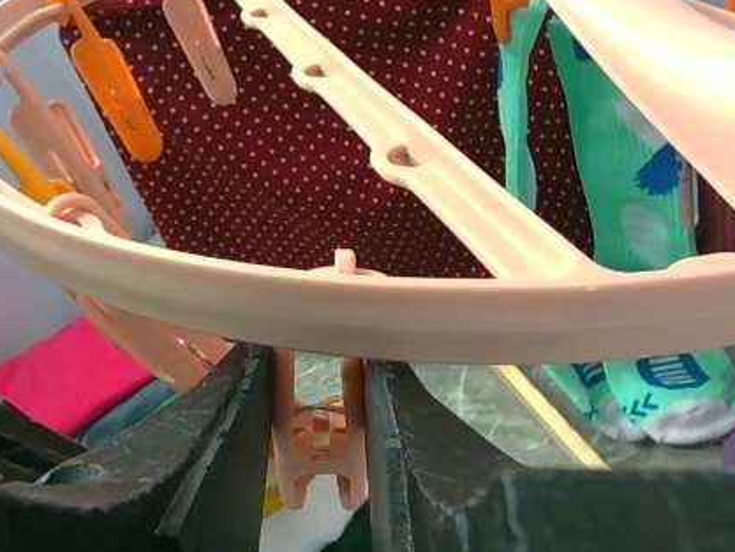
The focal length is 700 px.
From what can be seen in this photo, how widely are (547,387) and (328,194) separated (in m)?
0.243

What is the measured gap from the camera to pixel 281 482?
14.4 centimetres

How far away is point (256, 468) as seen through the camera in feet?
0.397

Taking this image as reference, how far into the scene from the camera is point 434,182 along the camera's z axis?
0.469 feet

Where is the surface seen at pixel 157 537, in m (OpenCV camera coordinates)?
(-0.019, 0.023, 0.061)

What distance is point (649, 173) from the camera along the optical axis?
415 millimetres

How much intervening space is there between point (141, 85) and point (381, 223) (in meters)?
0.230

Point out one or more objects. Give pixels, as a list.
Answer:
- hanger [296, 304]

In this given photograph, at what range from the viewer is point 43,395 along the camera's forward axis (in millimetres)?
766

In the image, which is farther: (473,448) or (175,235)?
(175,235)

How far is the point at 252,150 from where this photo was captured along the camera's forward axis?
0.580 m

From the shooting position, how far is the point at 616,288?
11.2cm

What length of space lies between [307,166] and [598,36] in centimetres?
44.1

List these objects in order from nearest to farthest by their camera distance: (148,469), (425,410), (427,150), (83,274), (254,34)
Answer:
(148,469), (425,410), (83,274), (427,150), (254,34)

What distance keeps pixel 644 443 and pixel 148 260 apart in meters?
0.498

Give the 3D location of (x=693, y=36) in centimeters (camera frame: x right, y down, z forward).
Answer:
(6.7, -4.9, 14.2)

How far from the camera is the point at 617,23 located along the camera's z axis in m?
0.150

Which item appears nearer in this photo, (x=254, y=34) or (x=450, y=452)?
(x=450, y=452)
